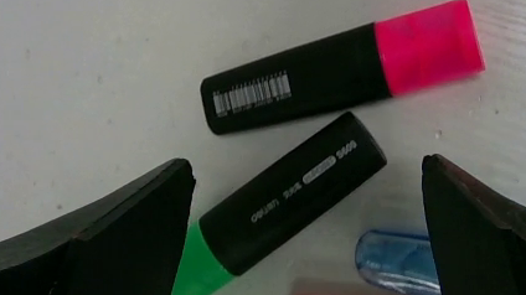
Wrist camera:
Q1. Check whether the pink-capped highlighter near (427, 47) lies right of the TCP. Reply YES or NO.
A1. YES

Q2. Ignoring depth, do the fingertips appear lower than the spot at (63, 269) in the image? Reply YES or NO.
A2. NO.

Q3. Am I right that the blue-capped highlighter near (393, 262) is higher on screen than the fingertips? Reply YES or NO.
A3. NO.

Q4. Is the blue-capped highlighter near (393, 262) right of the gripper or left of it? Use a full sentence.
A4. To reach the blue-capped highlighter near (393, 262), the hand has to go right.

